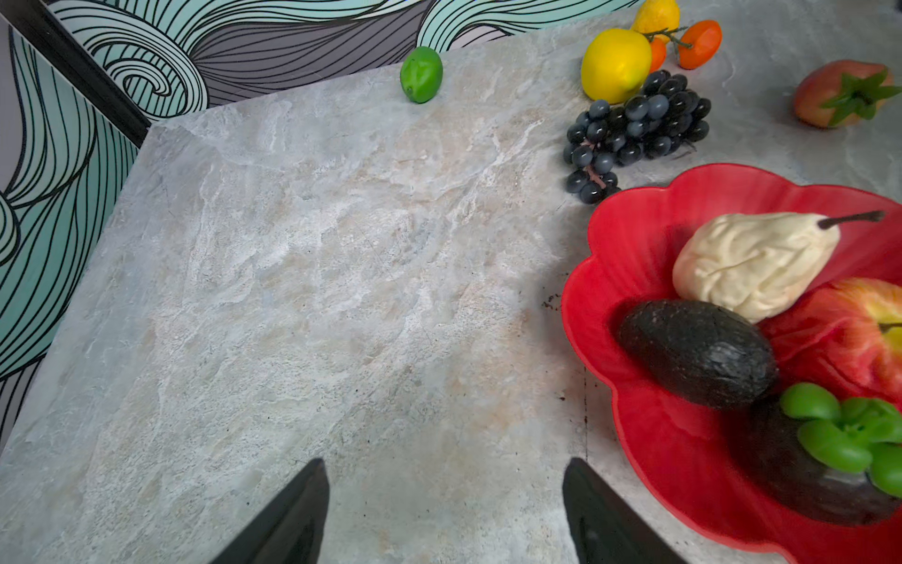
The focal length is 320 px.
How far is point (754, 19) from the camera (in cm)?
42.4
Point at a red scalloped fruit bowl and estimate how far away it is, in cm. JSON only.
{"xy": [643, 224], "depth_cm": 25.1}
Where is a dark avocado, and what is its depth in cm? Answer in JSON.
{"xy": [703, 351], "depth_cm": 18.4}
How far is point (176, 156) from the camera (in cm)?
43.4
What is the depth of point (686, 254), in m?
0.224
